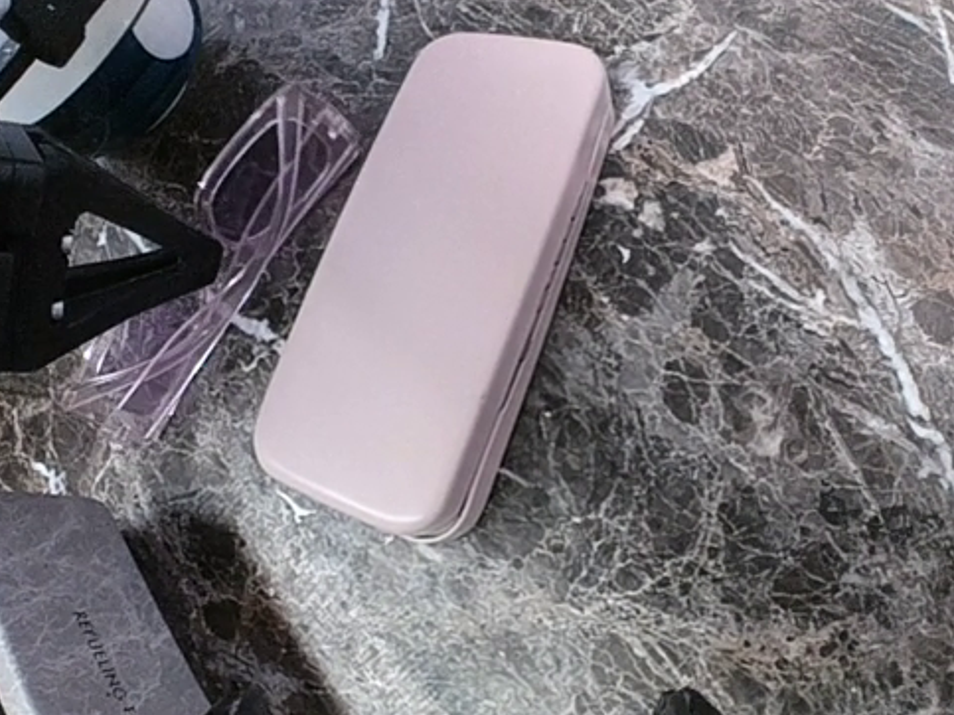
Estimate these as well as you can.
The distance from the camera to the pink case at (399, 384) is 18.9 centimeters.
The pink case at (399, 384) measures 7.3 centimeters across.
